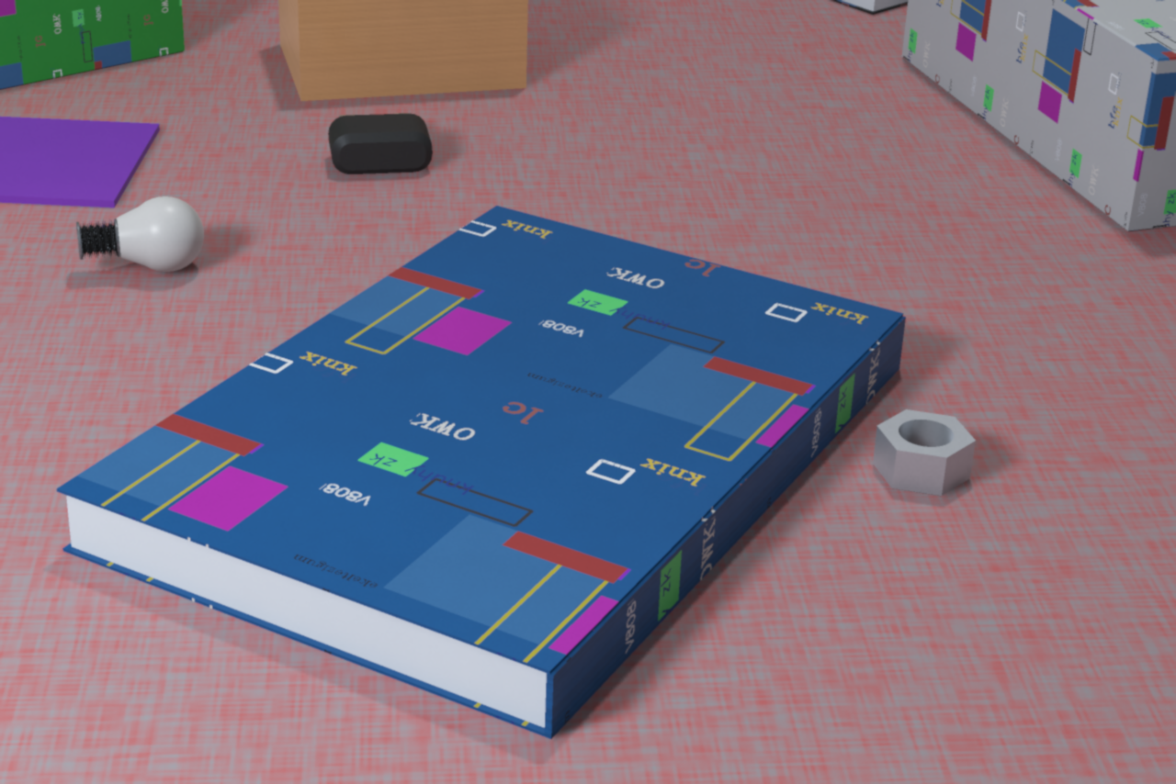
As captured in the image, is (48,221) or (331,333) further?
(48,221)

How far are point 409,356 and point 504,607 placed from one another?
13.7 cm

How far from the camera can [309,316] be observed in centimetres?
70.8

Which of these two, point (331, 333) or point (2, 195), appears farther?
point (2, 195)

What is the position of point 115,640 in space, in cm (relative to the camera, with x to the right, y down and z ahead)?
(-12.3, 6.5, 54.2)

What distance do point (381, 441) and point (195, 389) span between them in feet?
0.306

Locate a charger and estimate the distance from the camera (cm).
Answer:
[379, 143], 80.8 cm

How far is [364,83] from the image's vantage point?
2.907 ft

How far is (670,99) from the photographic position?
900 millimetres

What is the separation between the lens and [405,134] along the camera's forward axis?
31.91 inches

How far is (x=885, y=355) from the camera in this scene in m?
0.671

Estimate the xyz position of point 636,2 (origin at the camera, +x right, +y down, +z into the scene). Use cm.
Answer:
(2.4, -19.1, 101.4)

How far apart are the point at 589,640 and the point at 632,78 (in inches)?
17.81

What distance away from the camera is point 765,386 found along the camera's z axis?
24.91 inches

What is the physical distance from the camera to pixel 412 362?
0.638m

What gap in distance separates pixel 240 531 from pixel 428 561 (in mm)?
52

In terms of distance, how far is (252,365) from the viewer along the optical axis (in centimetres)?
63.3

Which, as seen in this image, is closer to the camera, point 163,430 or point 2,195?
point 163,430

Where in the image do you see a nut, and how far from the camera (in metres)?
(923, 452), 0.615 metres
